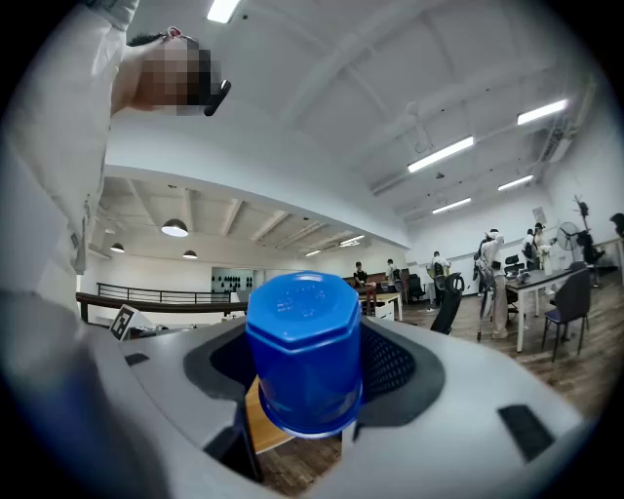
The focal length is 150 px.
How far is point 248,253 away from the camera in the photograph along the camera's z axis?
703.4cm

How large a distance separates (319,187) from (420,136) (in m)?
2.366

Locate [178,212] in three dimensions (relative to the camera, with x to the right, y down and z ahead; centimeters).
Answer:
(-445.4, -110.4, 381.8)

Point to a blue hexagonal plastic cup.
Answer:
(304,352)

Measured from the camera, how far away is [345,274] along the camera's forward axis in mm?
6662

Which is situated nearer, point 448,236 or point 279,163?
point 279,163

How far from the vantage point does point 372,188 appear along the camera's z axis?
370.7 centimetres

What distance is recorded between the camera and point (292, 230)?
6206 millimetres

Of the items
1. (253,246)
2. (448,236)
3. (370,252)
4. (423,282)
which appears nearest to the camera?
(448,236)

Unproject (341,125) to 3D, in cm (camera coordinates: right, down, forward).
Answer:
(50.5, -215.0, 215.6)

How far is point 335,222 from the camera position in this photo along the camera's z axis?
2502 mm

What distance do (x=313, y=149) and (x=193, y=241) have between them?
618.7cm

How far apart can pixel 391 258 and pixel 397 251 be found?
364 millimetres

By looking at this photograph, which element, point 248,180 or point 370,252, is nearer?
point 248,180

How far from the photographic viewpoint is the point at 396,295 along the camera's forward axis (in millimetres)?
2983

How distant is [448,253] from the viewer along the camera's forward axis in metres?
4.015

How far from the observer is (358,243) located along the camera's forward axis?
6.272 m

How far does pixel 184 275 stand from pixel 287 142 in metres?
6.676
